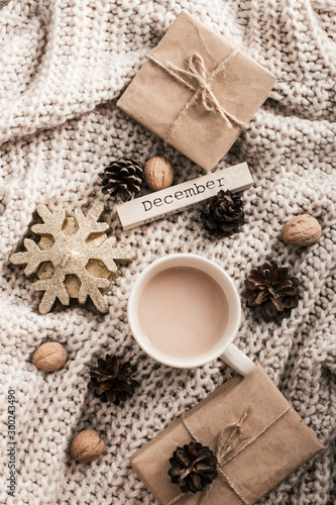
Determine whether the glitter snowflake ornament is narrower than 70 millimetres.
A. Yes
B. No
Answer:
B
How wide is the kraft paper gift box at (198, 92) where the fingers would close on it?
A. 188 millimetres
B. 50 millimetres
C. 97 millimetres
D. 26 millimetres
Answer:
C
Please report the distance between the lens and the pine cone at (271, 291).
A. 565 millimetres
B. 1076 millimetres
C. 297 millimetres
Answer:
A
How wide is the white ceramic mug, for grasping purposes?
A. 84 millimetres
B. 47 millimetres
C. 150 millimetres
D. 268 millimetres
Answer:
A
Could you tell me whether the pine cone at (271, 291) would fit into a gap 20 millimetres wide?
A. Yes
B. No
Answer:
B
How far is the glitter snowflake ornament from where the picture was taken?
A. 569 millimetres
B. 993 millimetres
C. 326 millimetres
Answer:
A
